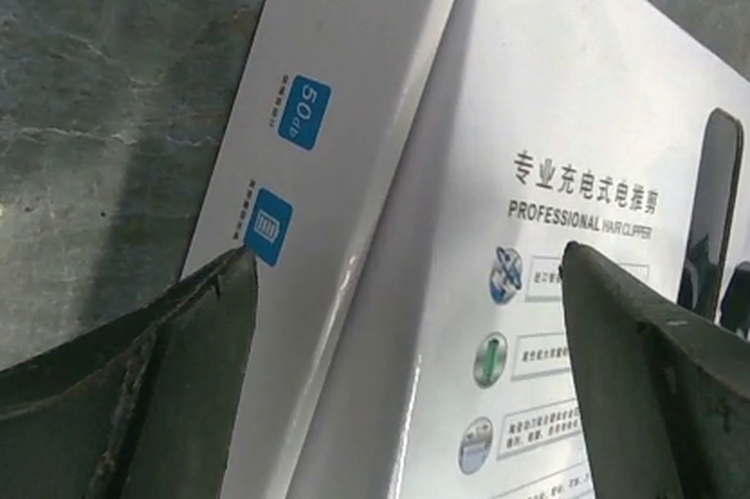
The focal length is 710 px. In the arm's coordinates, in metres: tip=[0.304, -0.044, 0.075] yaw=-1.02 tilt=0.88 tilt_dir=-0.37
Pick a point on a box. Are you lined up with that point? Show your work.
Box: pixel (408, 190)
Where the gripper would land if lowered vertically: (407, 258)
Gap right in the image ≈ 0.001 m
Gap up in the image ≈ 0.015 m
Image right, in the arm's axes = (cos(yaw), sin(yaw)) = (cos(-1.02), sin(-1.02)) = (0.523, -0.852)
Image up, in the arm's axes = (-sin(yaw), cos(yaw)) = (0.852, 0.523)
Move = gap right × image right + gap up × image up = 0.001 × (0.523, -0.852) + 0.015 × (0.852, 0.523) = (0.013, 0.007) m
Goal = tip + move = (0.304, -0.044) + (0.013, 0.007) = (0.317, -0.037) m
Length of the move = √(0.013² + 0.007²) = 0.015 m
Lined up (within 0.02 m)? 0.015 < 0.02, so yes
